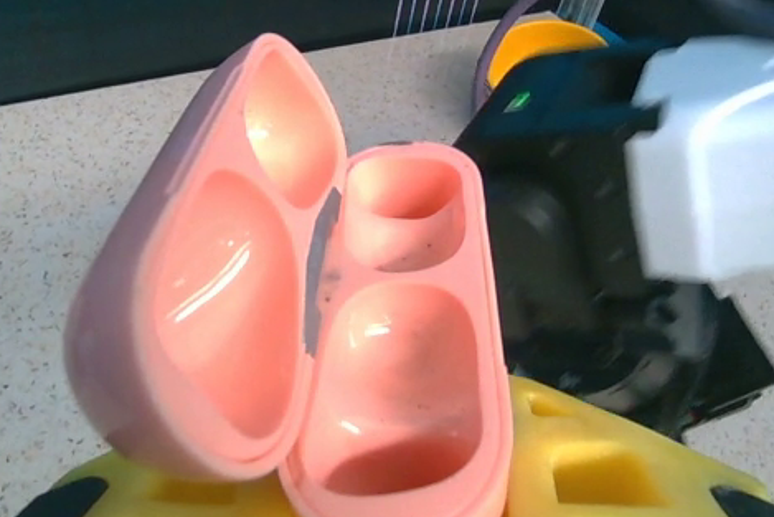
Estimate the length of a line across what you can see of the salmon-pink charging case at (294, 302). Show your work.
Real size ~ 4.0 cm
Opposite edges: (131, 202), (510, 435)
Size in the image = sqrt((510 - 131)**2 + (435 - 202)**2) = 445 px
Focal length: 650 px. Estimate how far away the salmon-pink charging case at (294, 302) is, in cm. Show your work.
Depth = focal length * real size / size in the image = 650 * 4.0 / 445 = 5.8 cm
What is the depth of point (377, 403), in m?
0.064
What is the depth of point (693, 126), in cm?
16.0
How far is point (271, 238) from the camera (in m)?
0.065
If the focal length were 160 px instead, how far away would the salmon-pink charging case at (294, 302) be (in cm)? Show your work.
Depth = focal length * real size / size in the image = 160 * 4.0 / 445 = 1.4 cm
